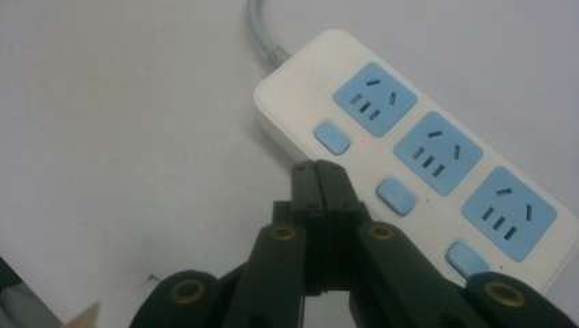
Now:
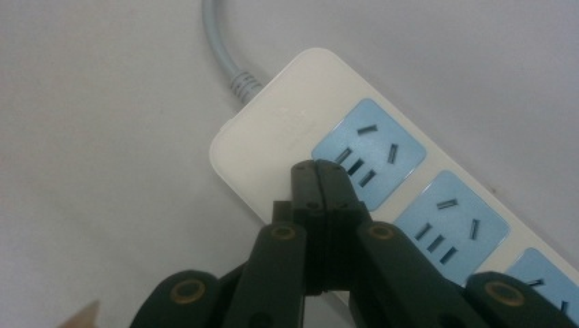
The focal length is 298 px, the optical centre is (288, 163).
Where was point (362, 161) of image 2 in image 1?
[370, 103]
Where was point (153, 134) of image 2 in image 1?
[200, 96]
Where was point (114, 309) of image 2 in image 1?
[154, 235]
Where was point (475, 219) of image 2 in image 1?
[457, 145]
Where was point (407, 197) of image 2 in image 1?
[405, 128]
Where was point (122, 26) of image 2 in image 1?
[181, 20]
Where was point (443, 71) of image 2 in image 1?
[426, 60]
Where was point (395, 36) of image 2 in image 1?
[389, 35]
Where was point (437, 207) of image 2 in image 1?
[428, 135]
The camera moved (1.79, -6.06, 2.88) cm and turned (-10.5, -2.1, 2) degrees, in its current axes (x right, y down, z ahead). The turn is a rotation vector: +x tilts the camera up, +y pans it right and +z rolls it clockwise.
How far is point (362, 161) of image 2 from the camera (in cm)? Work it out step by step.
Match in image 1: (370, 103)
Lens distortion: small
With the camera's turn undone = (370, 103) rotated by (10.5, 2.1, -2) degrees = (384, 39)
Shift in y = 39 - 161 = -122 px
Pixels from centre = 39 - 163 = -124 px
Depth = (focal length · move down - pixels from centre · move ahead) / shift = (298 · (-6.06) - (-124) · 2.88) / (-122) = (-1805.88 - (-357.12)) / (-122) = -1448.76 / (-122) = 11.9 cm
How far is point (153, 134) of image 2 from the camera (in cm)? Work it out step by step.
Match in image 1: (200, 96)
Lens distortion: small
With the camera's turn undone = (200, 96) rotated by (10.5, 2.1, -2) degrees = (204, 40)
Shift in y = 40 - 134 = -94 px
Pixels from centre = 40 - 163 = -123 px
Depth = (focal length · move down - pixels from centre · move ahead) / shift = (298 · (-6.06) - (-123) · 2.88) / (-94) = (-1805.88 - (-354.24)) / (-94) = -1451.64 / (-94) = 15.4 cm
